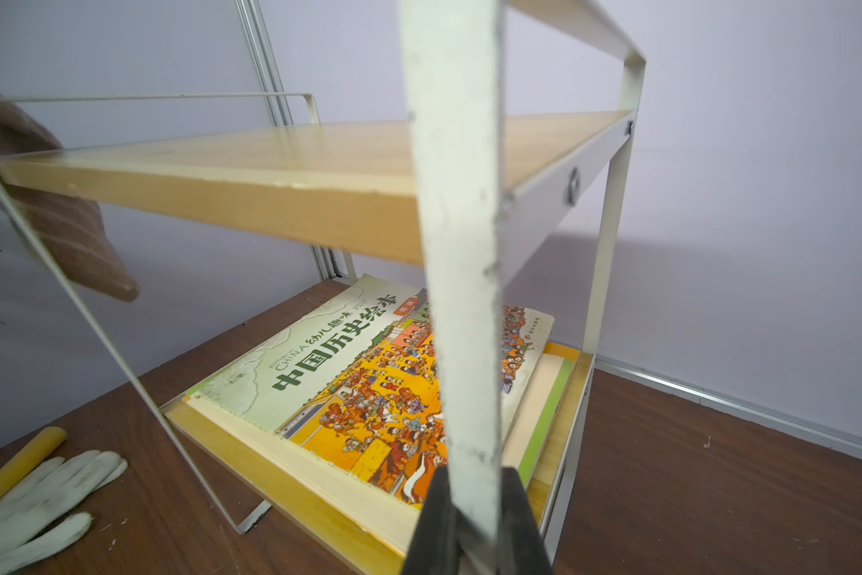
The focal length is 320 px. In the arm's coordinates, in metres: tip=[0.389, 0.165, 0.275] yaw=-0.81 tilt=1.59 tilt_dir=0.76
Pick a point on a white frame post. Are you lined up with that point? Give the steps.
White frame post: pixel (453, 250)
Where the gripper would land if it went straight down: below the image
Gap right in the image ≈ 0.005 m
Gap up in the image ≈ -0.020 m (measured in the arm's xy plane; from this camera angle, the point appears above the landing spot)
Image right, in the arm's axes = (cos(yaw), sin(yaw)) = (cos(-0.81), sin(-0.81)) = (0.689, -0.724)
Image up, in the arm's axes = (-sin(yaw), cos(yaw)) = (0.724, 0.689)
Move = gap right × image right + gap up × image up = 0.005 × (0.689, -0.724) + (-0.020) × (0.724, 0.689) = (-0.011, -0.017) m
Target = tip + move = (0.389, 0.165) + (-0.011, -0.017) = (0.378, 0.148) m
Distance to move = √((-0.011)² + (-0.017)²) = 0.02025 m
Lined up (within 0.02 m)? 0.02025 ≥ 0.02, so no
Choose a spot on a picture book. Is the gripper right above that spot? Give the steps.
Picture book: pixel (363, 380)
Where the gripper would land if it went straight down: below the image
Gap right in the image ≈ -0.080 m
Gap up in the image ≈ 0.137 m
Image right, in the arm's axes = (cos(yaw), sin(yaw)) = (cos(-0.81), sin(-0.81)) = (0.689, -0.724)
Image up, in the arm's axes = (-sin(yaw), cos(yaw)) = (0.724, 0.689)
Move = gap right × image right + gap up × image up = -0.080 × (0.689, -0.724) + 0.137 × (0.724, 0.689) = (0.044, 0.152) m
Target = tip + move = (0.389, 0.165) + (0.044, 0.152) = (0.433, 0.317) m
Distance to move = √(0.044² + 0.152²) = 0.158 m
Lined up (within 0.02 m)? 0.158 ≥ 0.02, so no
